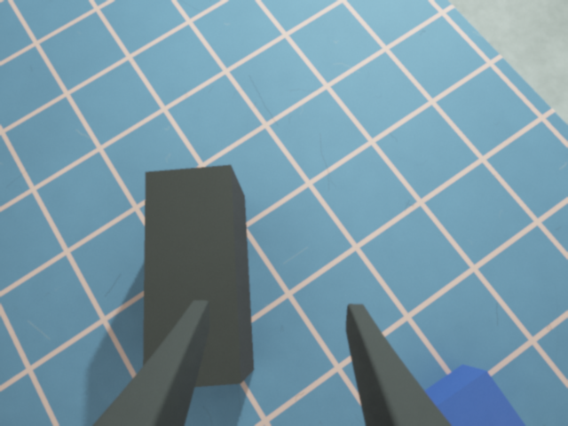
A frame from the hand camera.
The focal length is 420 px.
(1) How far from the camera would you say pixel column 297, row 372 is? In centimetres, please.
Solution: Around 22.8 cm
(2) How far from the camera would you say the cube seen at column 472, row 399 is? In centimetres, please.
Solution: Around 19.3 cm
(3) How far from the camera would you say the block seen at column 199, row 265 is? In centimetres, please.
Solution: Around 19.1 cm
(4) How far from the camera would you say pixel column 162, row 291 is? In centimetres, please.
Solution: Around 18.9 cm
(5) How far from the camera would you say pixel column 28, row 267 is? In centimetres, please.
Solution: Around 24.8 cm
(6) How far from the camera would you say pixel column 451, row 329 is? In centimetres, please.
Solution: Around 23.0 cm
